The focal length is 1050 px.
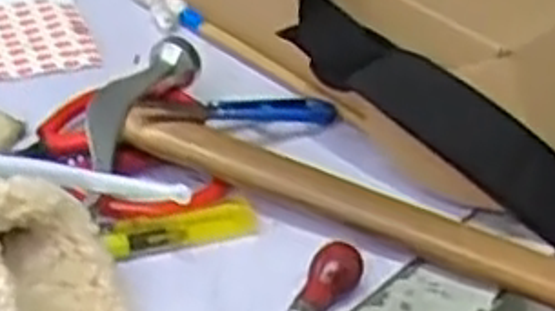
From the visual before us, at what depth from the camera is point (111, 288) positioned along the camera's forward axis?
41.9cm

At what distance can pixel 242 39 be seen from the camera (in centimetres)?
59.7

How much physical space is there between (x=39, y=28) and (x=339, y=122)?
0.183 meters

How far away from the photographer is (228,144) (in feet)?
1.619

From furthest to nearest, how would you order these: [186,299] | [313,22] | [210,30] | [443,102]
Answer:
[210,30] → [313,22] → [443,102] → [186,299]

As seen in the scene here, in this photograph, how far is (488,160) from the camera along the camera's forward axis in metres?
0.509

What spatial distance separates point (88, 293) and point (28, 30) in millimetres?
232

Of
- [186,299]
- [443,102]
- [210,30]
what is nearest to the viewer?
[186,299]

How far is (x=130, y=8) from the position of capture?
63.1cm

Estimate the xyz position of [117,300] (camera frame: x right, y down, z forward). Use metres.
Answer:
(-0.065, 0.059, 0.417)

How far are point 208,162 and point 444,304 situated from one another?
0.126 m

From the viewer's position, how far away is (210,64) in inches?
23.96

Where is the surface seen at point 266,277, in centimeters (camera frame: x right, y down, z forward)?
(-0.5, 5.5, 46.7)

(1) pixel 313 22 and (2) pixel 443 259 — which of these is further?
(1) pixel 313 22

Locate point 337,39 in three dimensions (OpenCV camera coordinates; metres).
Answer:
(0.031, -0.060, 0.547)

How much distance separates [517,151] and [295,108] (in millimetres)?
116

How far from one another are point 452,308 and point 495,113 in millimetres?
93

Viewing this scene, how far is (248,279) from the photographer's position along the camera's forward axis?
0.463 m

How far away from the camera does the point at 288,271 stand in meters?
0.471

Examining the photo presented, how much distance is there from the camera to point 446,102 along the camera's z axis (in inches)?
19.61

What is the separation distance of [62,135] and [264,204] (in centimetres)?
10.4

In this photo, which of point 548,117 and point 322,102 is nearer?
point 322,102
